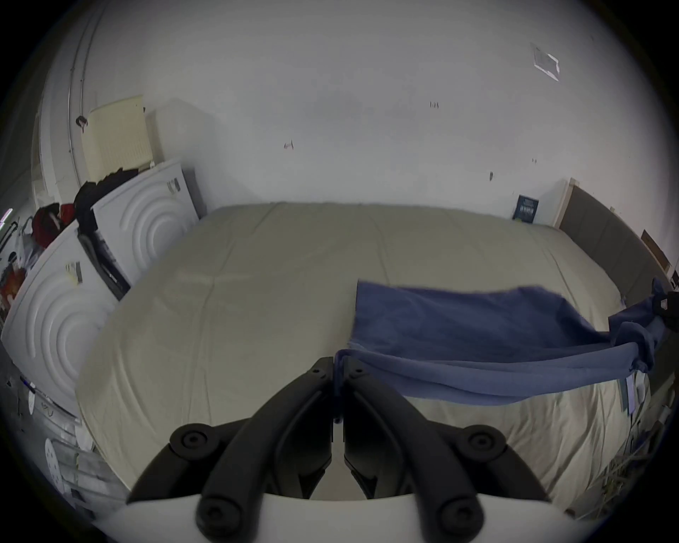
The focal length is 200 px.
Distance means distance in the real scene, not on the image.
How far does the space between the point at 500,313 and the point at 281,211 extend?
0.830 meters

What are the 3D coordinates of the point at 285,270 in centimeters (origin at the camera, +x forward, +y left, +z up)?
(50.2, 13.9, 0.4)

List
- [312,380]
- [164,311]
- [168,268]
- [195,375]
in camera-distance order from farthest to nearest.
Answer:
[168,268]
[164,311]
[195,375]
[312,380]

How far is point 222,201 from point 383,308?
1.100 metres

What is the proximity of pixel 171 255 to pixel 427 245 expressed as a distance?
909 mm

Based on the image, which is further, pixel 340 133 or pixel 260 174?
pixel 260 174

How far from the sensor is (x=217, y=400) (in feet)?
0.857

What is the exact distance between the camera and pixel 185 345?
0.336 meters

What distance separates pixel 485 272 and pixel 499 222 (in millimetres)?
474

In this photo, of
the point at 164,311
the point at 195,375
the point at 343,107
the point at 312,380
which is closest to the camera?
the point at 312,380

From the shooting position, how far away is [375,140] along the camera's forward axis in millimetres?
721

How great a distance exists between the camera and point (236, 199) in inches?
38.91

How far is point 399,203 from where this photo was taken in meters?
0.898

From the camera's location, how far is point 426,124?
0.633m

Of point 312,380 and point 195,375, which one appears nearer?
point 312,380

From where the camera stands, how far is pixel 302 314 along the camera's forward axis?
400mm

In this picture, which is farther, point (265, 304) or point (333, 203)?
point (333, 203)

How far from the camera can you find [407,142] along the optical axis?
2.310ft

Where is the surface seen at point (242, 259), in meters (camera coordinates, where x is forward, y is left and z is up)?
(0.546, 0.287, 0.037)

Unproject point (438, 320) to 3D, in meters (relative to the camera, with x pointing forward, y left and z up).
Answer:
(0.357, -0.193, -0.095)

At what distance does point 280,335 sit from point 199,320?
0.692ft

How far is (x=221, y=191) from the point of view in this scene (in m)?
0.958

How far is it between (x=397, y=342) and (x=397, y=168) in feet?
2.469
